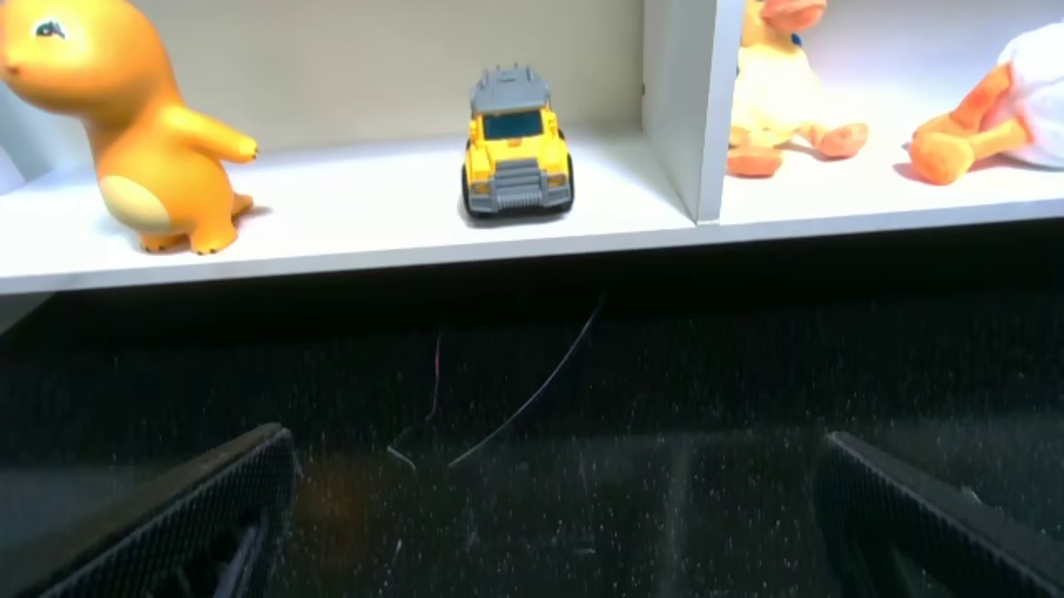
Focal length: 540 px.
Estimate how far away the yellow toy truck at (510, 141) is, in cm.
28.1
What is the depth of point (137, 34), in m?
0.27
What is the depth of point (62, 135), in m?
0.47
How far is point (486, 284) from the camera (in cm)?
44.0
